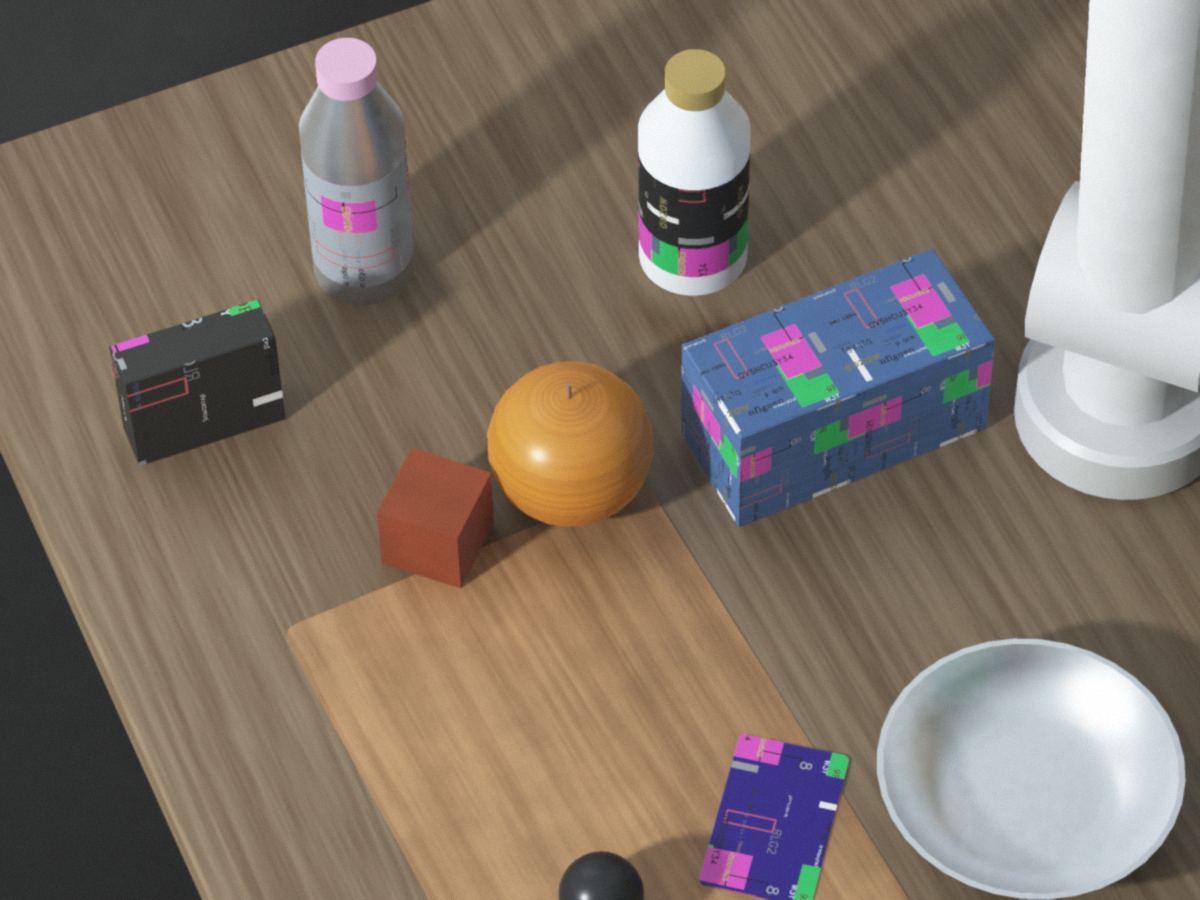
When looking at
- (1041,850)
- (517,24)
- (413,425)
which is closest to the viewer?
(1041,850)

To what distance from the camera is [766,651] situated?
2.015m

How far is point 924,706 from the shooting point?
6.461 feet

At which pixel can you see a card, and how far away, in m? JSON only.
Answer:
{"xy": [774, 820], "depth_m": 1.955}

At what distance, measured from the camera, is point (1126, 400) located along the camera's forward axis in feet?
6.674

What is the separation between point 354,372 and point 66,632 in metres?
0.720

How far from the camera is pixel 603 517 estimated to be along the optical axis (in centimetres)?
203.3

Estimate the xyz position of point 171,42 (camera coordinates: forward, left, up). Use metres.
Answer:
(3.102, 0.322, 0.306)

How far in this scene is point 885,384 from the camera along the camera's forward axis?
2.021 meters

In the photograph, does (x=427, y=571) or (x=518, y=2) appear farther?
(x=518, y=2)

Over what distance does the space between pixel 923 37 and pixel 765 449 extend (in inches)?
13.46

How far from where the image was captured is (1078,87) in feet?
7.322

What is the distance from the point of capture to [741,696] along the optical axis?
199.9 cm

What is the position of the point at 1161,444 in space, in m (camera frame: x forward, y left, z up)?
(2.044, -0.278, 0.003)

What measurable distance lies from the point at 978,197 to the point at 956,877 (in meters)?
0.438

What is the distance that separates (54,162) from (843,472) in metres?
0.468

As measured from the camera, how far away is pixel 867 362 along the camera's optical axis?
202.6 cm

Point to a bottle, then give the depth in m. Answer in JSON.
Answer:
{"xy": [356, 179], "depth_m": 2.067}

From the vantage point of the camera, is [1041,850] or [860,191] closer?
[1041,850]
